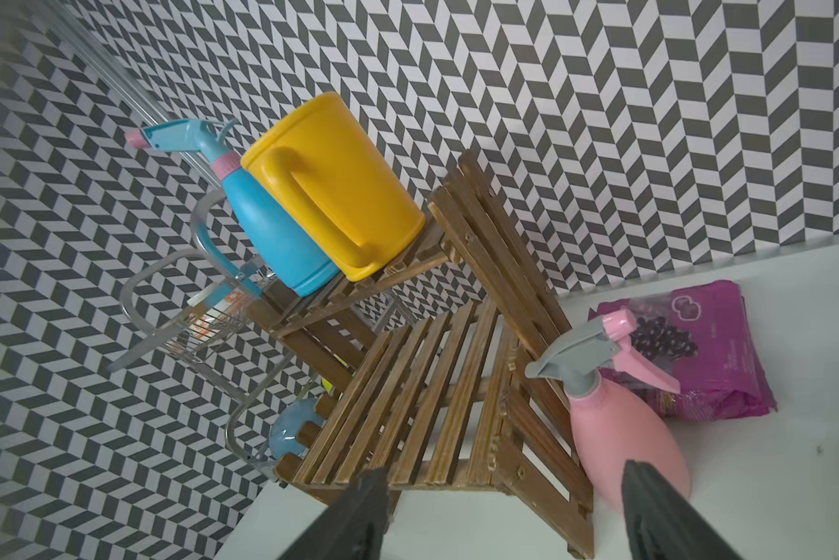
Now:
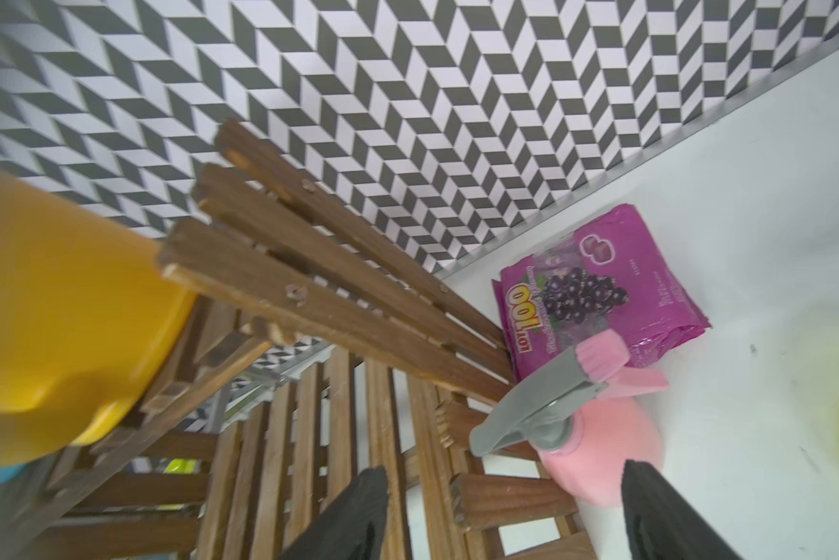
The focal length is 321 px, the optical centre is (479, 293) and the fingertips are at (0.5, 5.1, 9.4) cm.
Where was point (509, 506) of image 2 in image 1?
[535, 435]
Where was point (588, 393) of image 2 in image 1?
[605, 349]
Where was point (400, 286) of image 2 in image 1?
[519, 270]
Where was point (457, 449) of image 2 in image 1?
[516, 378]
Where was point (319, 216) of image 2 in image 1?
[490, 210]
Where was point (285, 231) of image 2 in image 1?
[474, 209]
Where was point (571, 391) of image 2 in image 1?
[592, 338]
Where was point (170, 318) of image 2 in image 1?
[414, 229]
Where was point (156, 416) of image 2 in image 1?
[385, 278]
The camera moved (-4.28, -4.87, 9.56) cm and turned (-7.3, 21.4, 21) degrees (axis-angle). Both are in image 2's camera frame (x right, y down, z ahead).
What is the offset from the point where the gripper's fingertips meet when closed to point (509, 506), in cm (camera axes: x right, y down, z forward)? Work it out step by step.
In image 1: (535, 435)
Lens distortion: small
With the camera's turn undone = (535, 435) rotated by (7.3, -21.4, -21) degrees = (454, 380)
Shift in y = 380 - 506 = -126 px
Pixels from centre = 380 - 293 = 87 px
Depth = (focal length * move down - pixels from centre * move ahead) / shift = (321 * (-4.87) - 87 * 9.56) / (-126) = (-1563.27 - 831.72) / (-126) = -2394.99 / (-126) = 19.0 cm
Right of the camera ≈ 1.7 cm
Down from the camera ≈ 11.7 cm
From the fingertips = (right, down, depth) - fingertips = (1.7, 11.7, 19.0) - (0.5, 5.1, 9.4) = (1.2, 6.6, 9.6) cm
If I closed now, would that point be between the fingertips? no
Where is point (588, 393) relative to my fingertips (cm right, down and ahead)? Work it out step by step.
In image 1: (605, 349)
Lens distortion: small
With the camera's turn undone = (605, 349) rotated by (7.3, -21.4, -21) degrees = (484, 281)
Shift in y = 281 - 393 = -112 px
Pixels from centre = 281 - 293 = -12 px
Depth = (focal length * move down - pixels from centre * move ahead) / shift = (321 * (-4.87) - (-12) * 9.56) / (-112) = (-1563.27 - (-114.72)) / (-112) = -1448.55 / (-112) = 12.9 cm
Right of the camera ≈ 4.3 cm
Down from the camera ≈ 3.7 cm
From the fingertips = (right, down, depth) - fingertips = (4.3, 3.7, 12.9) - (0.5, 5.1, 9.4) = (3.8, -1.4, 3.5) cm
If I closed now, would that point be between the fingertips? no
